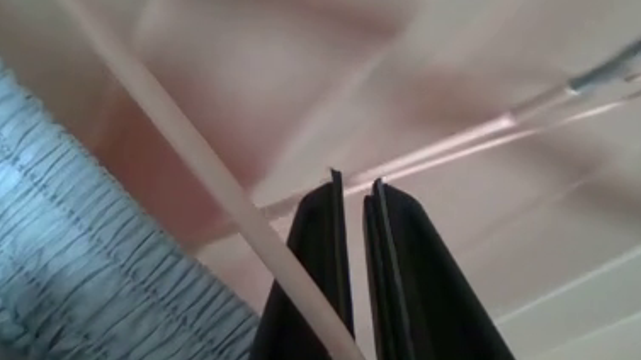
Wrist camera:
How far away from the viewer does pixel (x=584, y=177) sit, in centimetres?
47.6
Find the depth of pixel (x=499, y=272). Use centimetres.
60.9
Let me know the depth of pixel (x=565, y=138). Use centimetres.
43.2
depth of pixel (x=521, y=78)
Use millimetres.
377
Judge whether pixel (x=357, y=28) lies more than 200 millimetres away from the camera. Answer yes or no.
Yes
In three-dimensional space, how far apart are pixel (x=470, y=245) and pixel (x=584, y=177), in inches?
5.1
